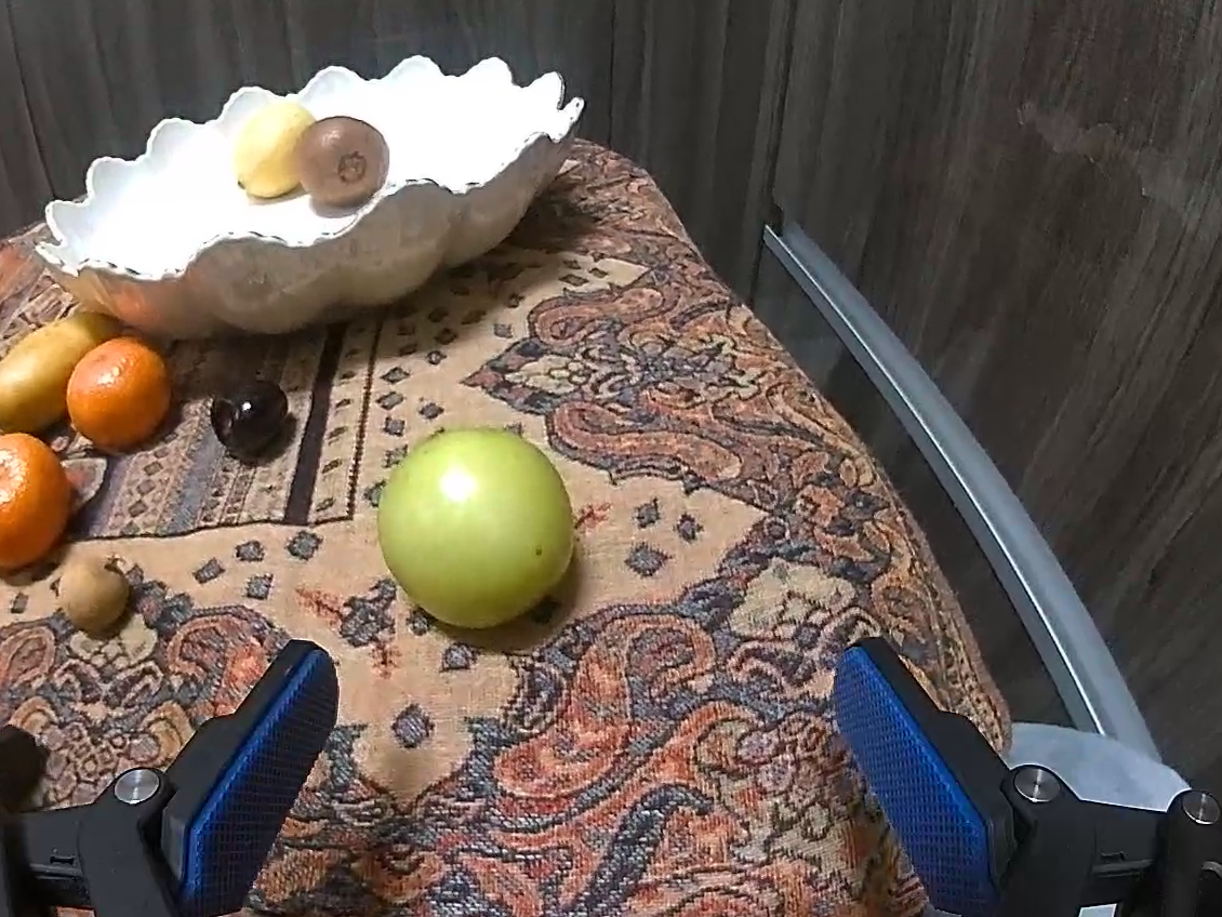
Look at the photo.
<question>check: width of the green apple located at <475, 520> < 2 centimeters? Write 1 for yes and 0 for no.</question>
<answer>0</answer>
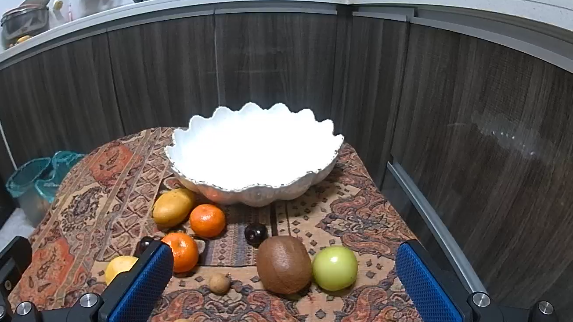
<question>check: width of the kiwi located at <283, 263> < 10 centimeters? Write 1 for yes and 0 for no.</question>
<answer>1</answer>
